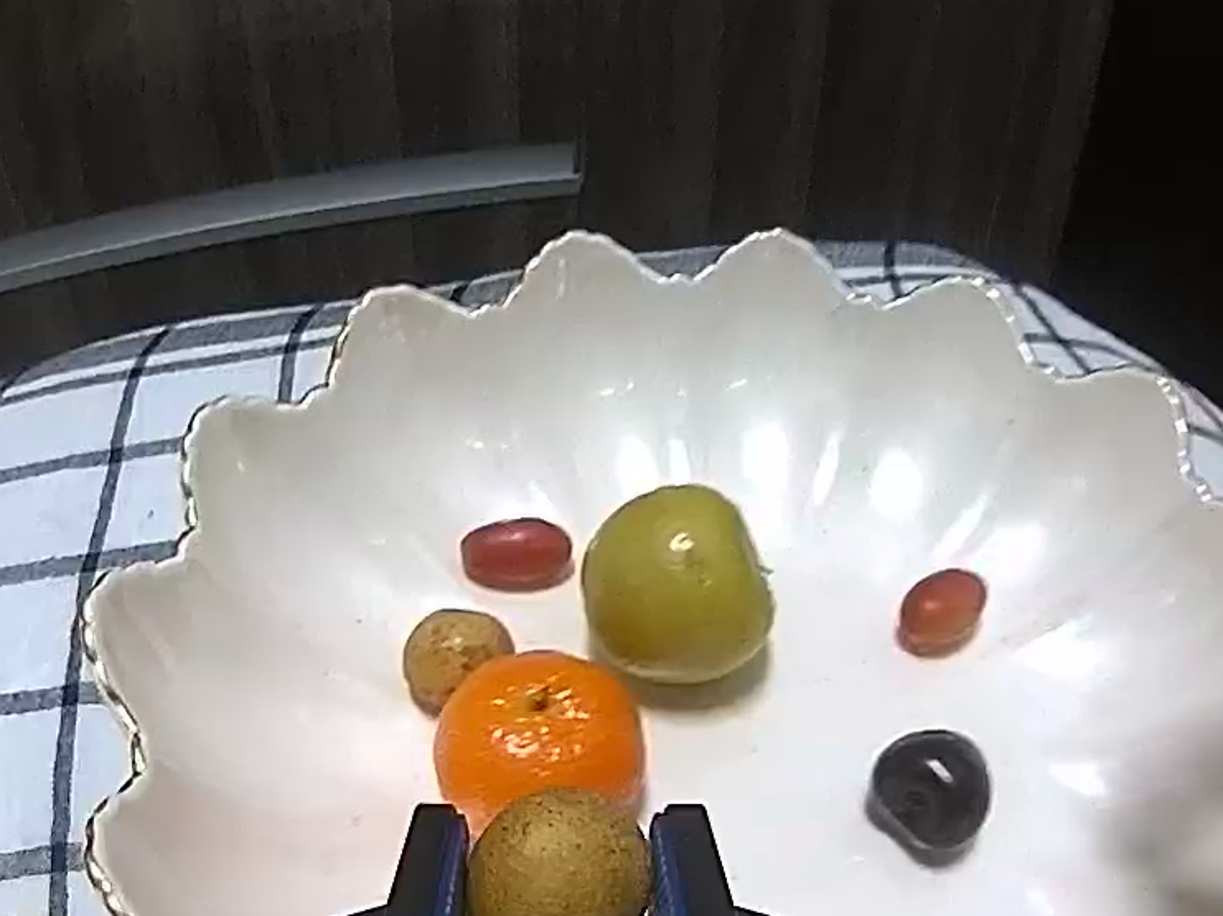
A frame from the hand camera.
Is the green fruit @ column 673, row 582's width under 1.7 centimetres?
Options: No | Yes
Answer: No
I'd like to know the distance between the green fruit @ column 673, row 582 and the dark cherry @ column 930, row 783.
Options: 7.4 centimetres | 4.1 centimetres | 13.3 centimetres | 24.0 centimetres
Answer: 7.4 centimetres
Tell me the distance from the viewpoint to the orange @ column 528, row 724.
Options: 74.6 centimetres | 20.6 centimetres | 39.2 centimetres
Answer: 20.6 centimetres
